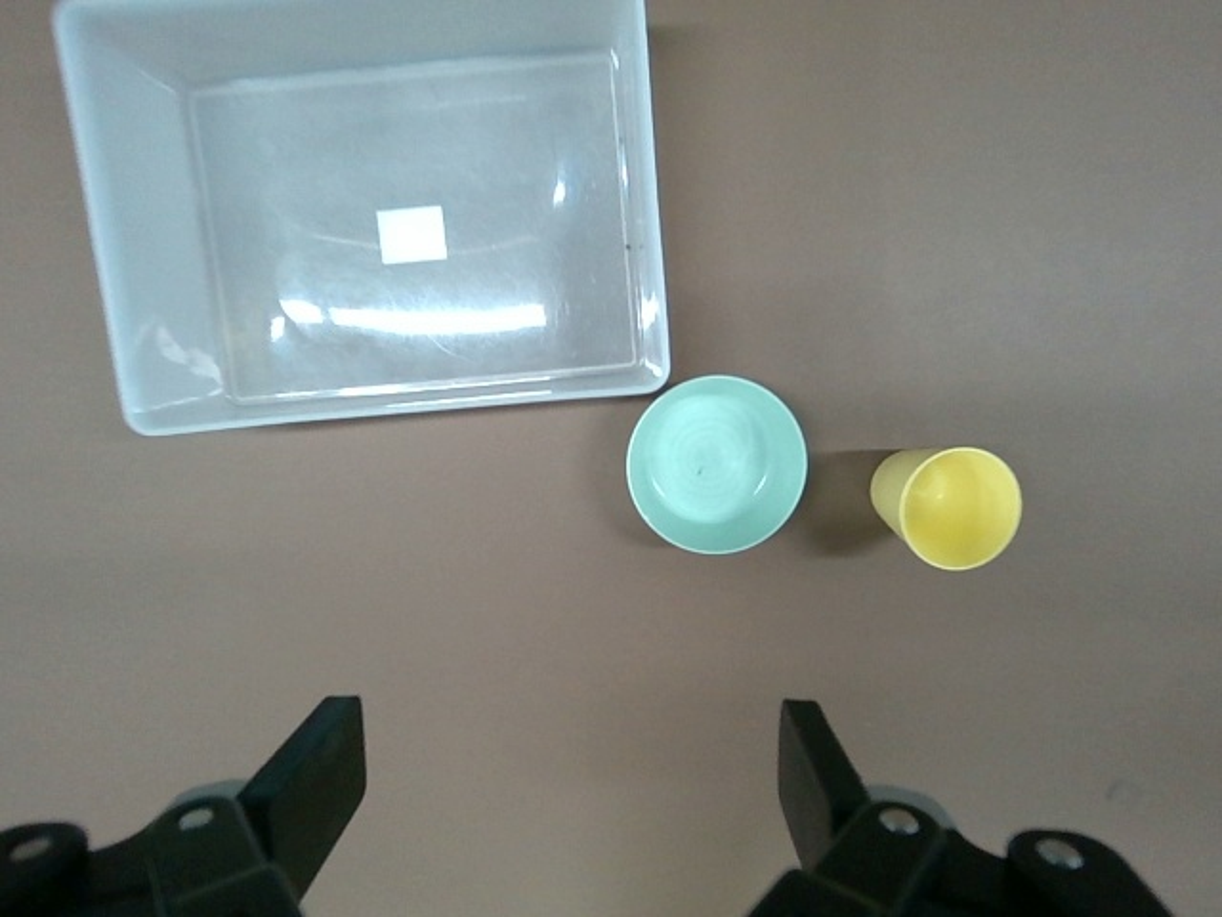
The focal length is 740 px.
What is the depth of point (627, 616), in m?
0.550
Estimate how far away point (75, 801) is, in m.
0.564
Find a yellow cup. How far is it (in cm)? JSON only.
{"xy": [951, 501], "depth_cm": 51.6}
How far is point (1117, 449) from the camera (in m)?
0.536
